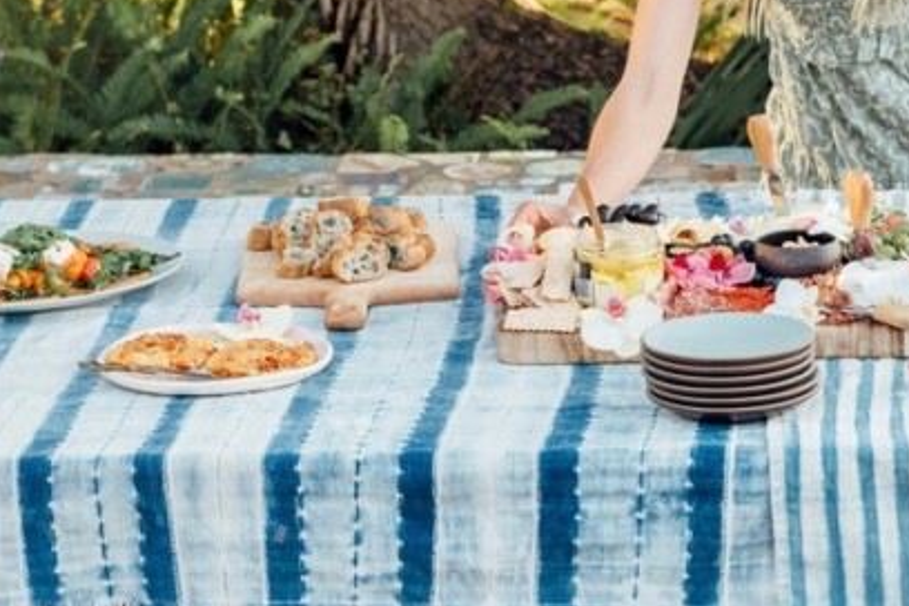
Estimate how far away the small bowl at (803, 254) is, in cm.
277.0
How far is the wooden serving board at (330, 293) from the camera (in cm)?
286.6
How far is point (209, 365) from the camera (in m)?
2.562
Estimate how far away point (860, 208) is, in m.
2.896
